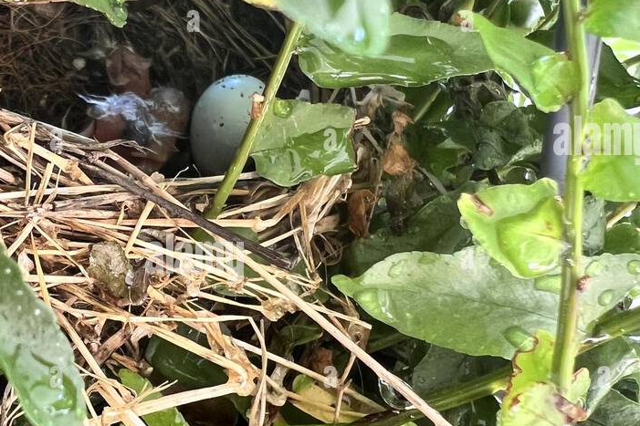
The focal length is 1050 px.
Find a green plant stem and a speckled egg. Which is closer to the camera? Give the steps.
Green plant stem: pixel (295, 25), depth ≈ 15.5 cm
Speckled egg: pixel (221, 120), depth ≈ 20.4 cm
Comparison: 15.5 < 20.4
Closer to the camera: green plant stem
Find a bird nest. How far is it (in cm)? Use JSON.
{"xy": [140, 255], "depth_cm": 17.5}
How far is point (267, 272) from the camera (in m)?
0.174
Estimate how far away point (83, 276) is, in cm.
17.4
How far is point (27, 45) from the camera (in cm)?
22.4
